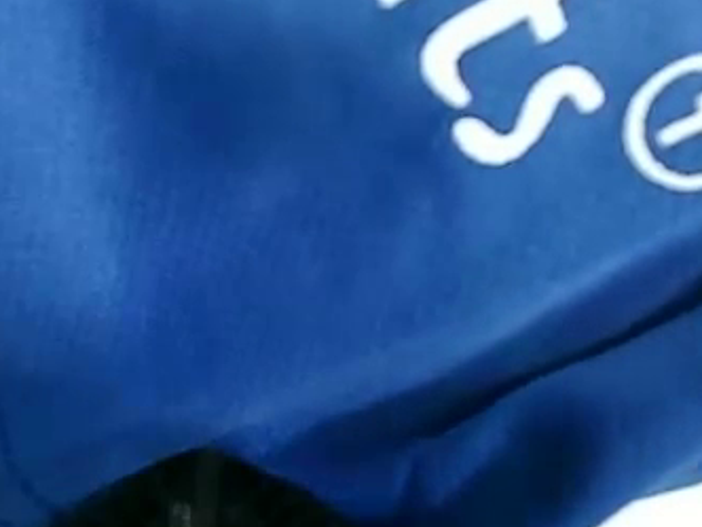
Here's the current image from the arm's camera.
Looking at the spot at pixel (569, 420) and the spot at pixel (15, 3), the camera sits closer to the spot at pixel (15, 3).
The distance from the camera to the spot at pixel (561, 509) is 12.8 cm.
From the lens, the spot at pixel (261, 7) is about 10.7 cm away.
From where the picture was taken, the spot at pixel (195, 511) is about 11.3 cm away.
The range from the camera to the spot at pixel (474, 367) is 12.6 cm.
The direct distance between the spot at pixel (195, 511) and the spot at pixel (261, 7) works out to 5.9 cm.
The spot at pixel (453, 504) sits 12.9 cm from the camera.
